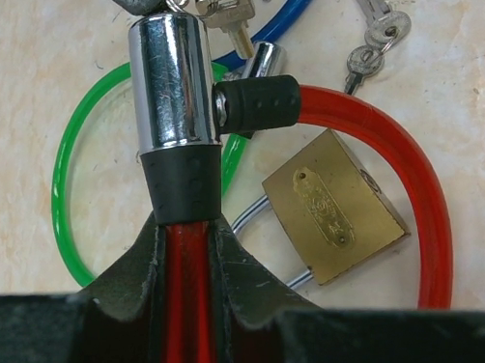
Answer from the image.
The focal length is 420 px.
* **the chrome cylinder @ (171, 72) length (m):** 0.039
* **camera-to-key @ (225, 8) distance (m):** 0.133
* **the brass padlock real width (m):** 0.051
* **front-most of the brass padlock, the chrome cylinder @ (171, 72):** chrome cylinder
